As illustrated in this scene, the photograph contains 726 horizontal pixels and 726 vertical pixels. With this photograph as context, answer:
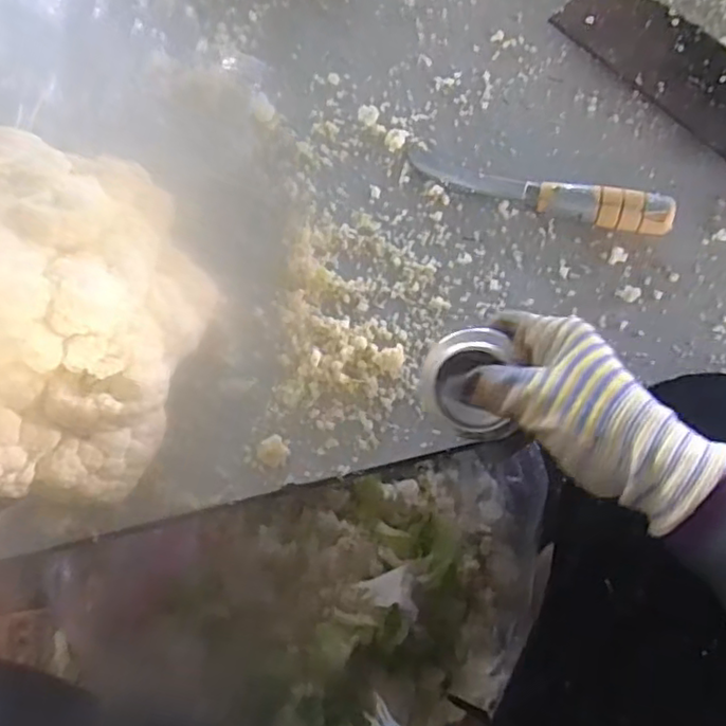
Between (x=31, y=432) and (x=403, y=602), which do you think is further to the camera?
(x=403, y=602)

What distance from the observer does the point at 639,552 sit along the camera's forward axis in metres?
0.367

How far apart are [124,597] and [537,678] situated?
38.1 centimetres

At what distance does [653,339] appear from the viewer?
42.9 centimetres

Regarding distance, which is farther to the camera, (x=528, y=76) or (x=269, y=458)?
(x=528, y=76)

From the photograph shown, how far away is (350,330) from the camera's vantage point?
42.6cm

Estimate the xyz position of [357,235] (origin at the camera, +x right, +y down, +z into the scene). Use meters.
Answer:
(-0.004, -0.085, 0.448)

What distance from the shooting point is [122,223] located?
34.2 centimetres

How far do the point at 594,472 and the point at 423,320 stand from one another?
153 millimetres

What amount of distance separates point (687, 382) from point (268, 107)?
0.327 m

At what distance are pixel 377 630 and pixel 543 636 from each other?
20.2cm

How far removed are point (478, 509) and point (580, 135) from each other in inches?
14.44

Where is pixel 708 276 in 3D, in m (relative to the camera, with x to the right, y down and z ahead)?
(0.227, -0.057, 0.442)

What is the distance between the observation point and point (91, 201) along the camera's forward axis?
0.320 meters

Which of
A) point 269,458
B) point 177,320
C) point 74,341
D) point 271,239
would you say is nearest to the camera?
point 74,341

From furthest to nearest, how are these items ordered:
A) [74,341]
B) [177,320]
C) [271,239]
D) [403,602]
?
[403,602]
[271,239]
[177,320]
[74,341]

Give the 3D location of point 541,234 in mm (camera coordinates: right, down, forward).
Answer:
(119, -86, 450)

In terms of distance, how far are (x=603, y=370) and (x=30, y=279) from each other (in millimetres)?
266

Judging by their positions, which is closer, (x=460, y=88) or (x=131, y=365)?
(x=131, y=365)

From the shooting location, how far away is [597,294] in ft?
1.433

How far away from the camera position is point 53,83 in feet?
1.393

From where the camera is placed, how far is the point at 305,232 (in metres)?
0.445

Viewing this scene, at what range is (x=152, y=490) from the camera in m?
0.393
